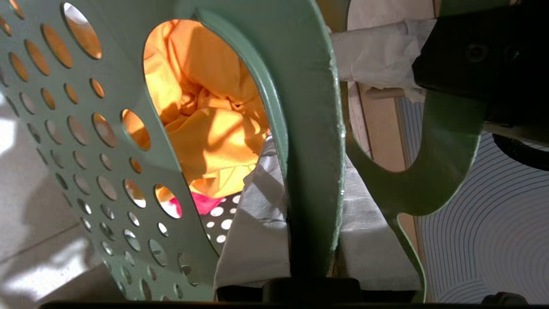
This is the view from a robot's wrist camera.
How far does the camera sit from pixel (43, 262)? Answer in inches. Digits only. 15.5
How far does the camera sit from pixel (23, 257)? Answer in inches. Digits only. 15.0
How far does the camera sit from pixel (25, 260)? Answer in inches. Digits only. 15.0
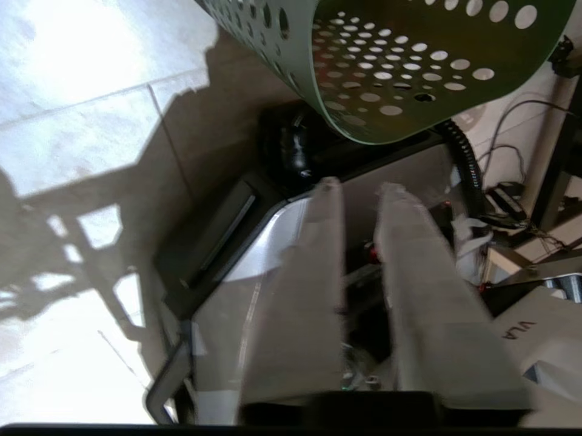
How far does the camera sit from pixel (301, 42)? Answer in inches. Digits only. 10.1
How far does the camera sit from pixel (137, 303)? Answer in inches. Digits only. 26.5
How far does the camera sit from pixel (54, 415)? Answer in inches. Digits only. 27.2
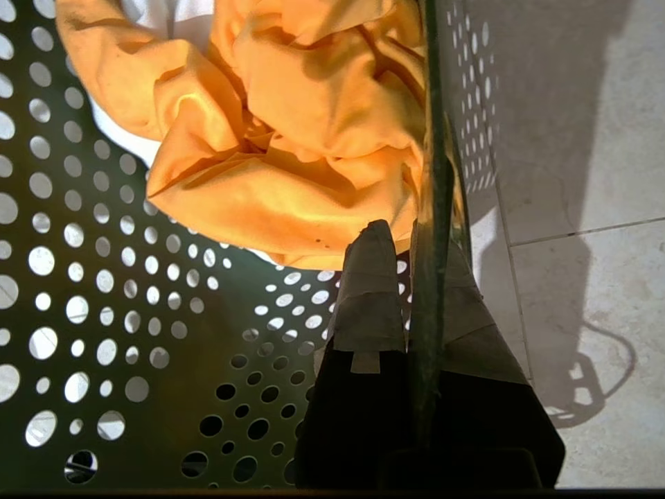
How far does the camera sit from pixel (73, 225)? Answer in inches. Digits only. 12.2
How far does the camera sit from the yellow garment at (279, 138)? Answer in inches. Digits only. 10.4
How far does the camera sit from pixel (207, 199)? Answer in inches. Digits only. 10.3
